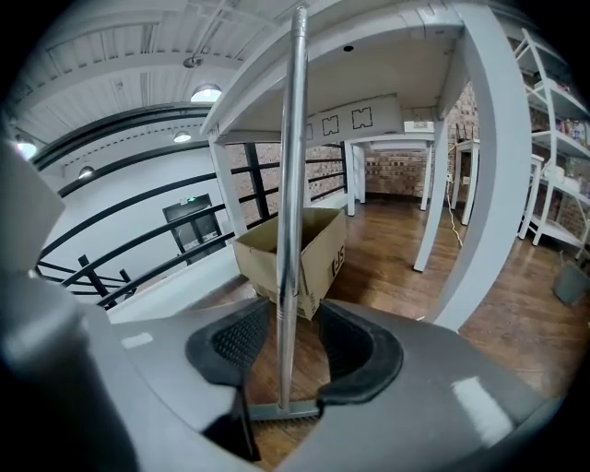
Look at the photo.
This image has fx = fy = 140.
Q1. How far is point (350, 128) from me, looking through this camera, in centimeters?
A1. 42.2 centimeters.

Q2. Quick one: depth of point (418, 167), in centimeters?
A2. 126.8 centimeters.

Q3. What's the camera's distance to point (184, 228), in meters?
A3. 4.591 meters.

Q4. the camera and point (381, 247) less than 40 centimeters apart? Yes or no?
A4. No.

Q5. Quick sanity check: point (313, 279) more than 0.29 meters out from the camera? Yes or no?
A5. Yes.

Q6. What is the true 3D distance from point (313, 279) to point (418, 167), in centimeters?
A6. 193.2 centimeters.

